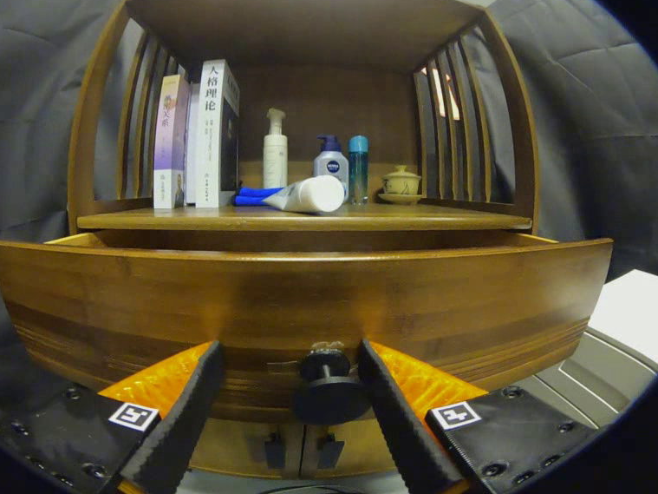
camera to the blue-capped bottle at x=330, y=161 distance pls
a) 10.9 inches
b) 18.6 inches
Answer: b
camera to the spot at pixel x=439, y=322 distance pls
a) 6.1 inches
b) 8.8 inches
Answer: a
camera to the white tube at x=301, y=194 distance pls
a) 6.5 inches
b) 10.8 inches
Answer: b
